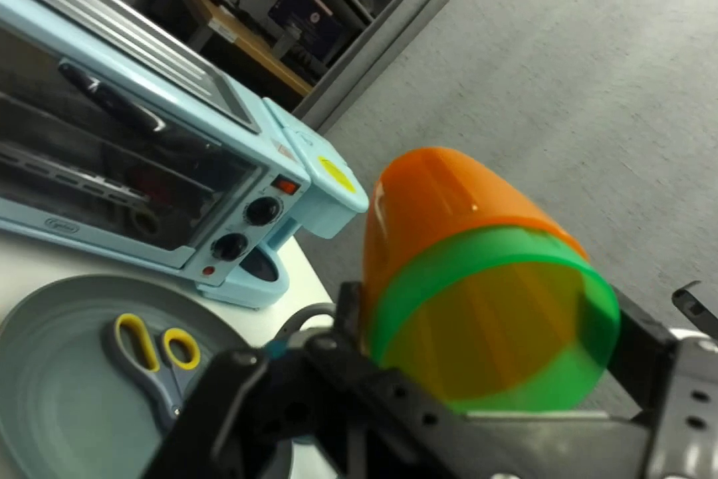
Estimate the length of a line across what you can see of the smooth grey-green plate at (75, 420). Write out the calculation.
True span: about 13.1 cm
Edge pixels: (15, 308), (157, 425)
Apparent span = sqrt((157 - 15)^2 + (425 - 308)^2) = 184 px
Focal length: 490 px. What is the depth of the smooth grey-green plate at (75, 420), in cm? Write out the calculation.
Depth = focal length * true span / apparent span = 490 * 13.1 / 184 = 34.9 cm
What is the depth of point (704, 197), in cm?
86.0
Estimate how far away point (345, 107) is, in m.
1.349
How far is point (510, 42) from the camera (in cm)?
111.5
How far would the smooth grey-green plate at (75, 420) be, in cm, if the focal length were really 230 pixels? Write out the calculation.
Depth = focal length * true span / apparent span = 230 * 13.1 / 184 = 16.4 cm
